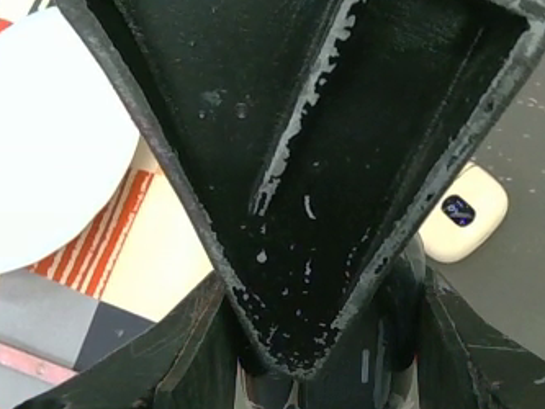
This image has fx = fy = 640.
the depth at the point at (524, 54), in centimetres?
7.7 centimetres
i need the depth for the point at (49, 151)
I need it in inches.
18.8 inches
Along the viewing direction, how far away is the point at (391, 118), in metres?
0.091 metres
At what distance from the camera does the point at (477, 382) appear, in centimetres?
8.3 centimetres
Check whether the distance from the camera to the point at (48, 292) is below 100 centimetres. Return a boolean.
true
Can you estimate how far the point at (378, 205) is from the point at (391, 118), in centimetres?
1.5 centimetres
